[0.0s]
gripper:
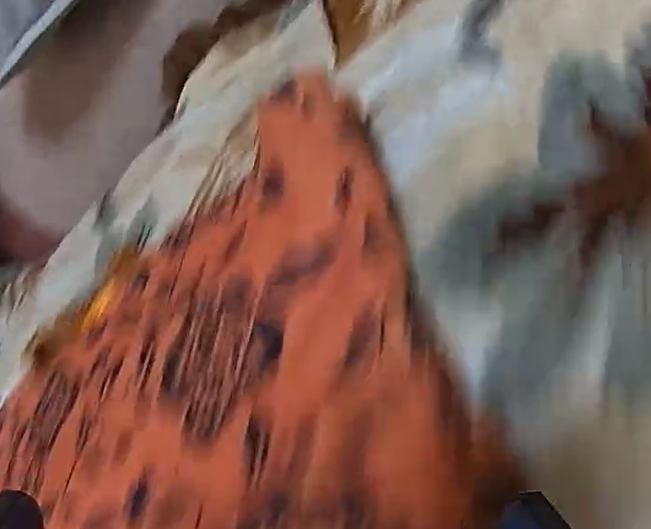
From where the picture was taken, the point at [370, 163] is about two hundred fifty-three millimetres away.
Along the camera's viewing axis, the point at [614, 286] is one hundred sixty-seven millimetres out.
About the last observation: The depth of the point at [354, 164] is two hundred fifty-four millimetres.
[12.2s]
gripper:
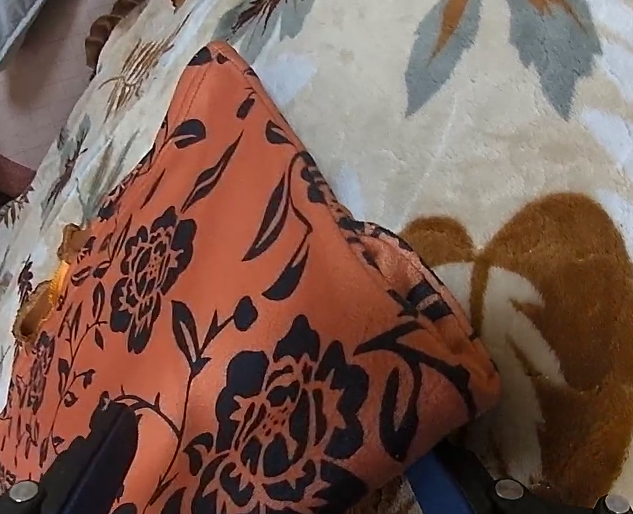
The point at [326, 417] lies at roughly ninety-three millimetres from the camera.
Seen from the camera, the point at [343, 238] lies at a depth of one hundred ten millimetres.
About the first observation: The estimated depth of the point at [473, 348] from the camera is one hundred ninety-five millimetres.
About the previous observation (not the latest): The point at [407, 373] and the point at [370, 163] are one hundred eight millimetres apart.
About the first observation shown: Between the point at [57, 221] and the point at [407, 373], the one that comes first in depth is the point at [407, 373].
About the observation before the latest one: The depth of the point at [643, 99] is one hundred eighty-nine millimetres.
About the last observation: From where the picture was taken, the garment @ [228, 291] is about one hundred forty-one millimetres away.
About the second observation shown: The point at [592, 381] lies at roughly eighty-six millimetres from the camera.
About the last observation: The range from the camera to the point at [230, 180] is one hundred sixty-seven millimetres.
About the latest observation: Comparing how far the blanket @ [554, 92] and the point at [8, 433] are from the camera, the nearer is the blanket @ [554, 92].
